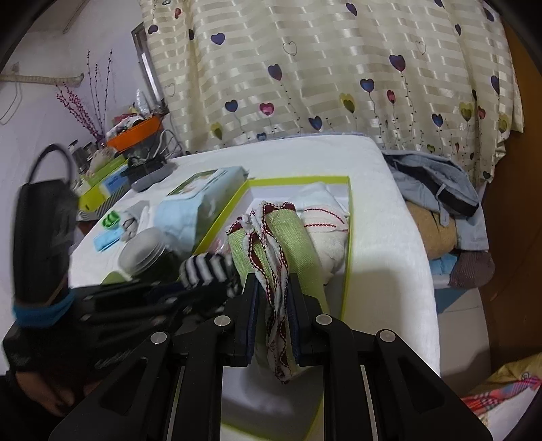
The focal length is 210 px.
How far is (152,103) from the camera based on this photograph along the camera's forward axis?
76.7cm

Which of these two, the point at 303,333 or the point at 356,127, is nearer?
the point at 303,333

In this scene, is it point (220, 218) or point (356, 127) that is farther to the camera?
point (356, 127)

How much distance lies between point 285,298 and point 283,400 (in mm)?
89

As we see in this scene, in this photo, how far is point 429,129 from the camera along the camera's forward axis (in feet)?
1.698

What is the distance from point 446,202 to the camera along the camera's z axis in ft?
1.241

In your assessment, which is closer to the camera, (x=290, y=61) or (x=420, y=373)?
(x=420, y=373)

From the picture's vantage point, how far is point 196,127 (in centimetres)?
67.2

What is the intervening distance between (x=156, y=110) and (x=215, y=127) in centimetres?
38.9

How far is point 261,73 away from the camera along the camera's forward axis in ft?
1.882

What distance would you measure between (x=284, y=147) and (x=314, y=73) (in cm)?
31.5

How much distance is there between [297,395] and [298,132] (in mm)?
761

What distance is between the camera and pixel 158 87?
0.747 m

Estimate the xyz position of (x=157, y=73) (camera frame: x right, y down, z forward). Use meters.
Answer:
(-0.406, -0.554, 0.517)

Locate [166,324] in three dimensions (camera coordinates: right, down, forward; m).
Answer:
(-0.056, 0.053, 0.095)

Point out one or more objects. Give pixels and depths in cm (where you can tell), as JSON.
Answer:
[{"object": "white red-striped sock", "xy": [325, 224]}, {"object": "green sock", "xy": [298, 251], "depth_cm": 12.3}, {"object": "white tabletop", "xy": [383, 258], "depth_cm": 18.7}]

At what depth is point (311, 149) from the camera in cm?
43.1

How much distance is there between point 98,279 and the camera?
0.915 ft
